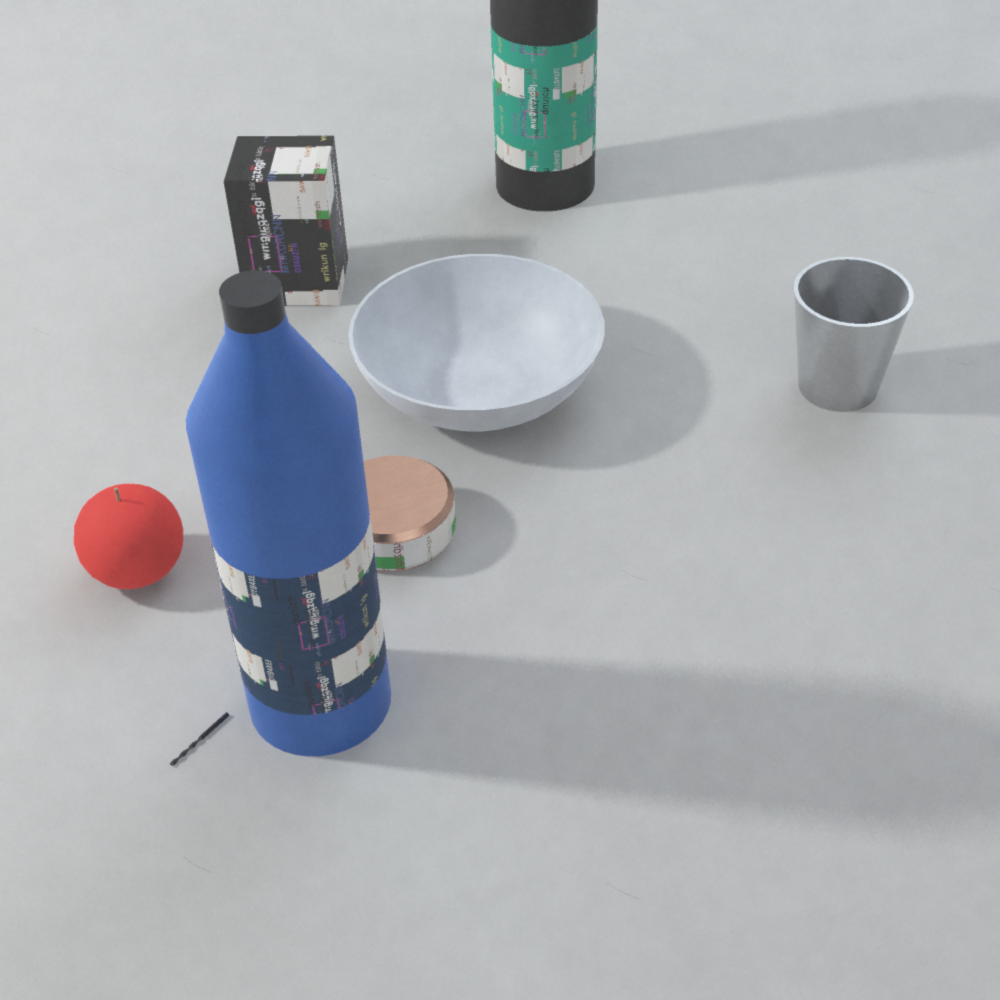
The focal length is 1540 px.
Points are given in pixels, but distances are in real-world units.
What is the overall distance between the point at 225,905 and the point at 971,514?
0.560m

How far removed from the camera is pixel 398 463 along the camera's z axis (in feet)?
3.462

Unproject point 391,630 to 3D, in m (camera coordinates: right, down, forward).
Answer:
(-0.070, 0.084, 0.992)

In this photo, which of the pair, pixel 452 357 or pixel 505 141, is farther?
pixel 505 141

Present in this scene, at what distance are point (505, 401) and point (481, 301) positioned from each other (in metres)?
0.101

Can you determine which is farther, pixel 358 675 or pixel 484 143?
pixel 484 143

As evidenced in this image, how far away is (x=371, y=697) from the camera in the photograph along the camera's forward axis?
911 mm

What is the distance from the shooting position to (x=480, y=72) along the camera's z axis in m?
1.520

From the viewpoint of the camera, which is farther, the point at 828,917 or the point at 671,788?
the point at 671,788

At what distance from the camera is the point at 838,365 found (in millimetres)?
1098

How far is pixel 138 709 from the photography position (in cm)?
95.0

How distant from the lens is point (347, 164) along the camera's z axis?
1.403m

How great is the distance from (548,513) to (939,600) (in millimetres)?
267

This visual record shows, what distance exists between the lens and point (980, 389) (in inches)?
45.23

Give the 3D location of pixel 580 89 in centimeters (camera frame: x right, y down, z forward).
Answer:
(6.6, -33.9, 126.9)

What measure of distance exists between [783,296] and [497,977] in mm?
639

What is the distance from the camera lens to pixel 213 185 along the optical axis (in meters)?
1.383
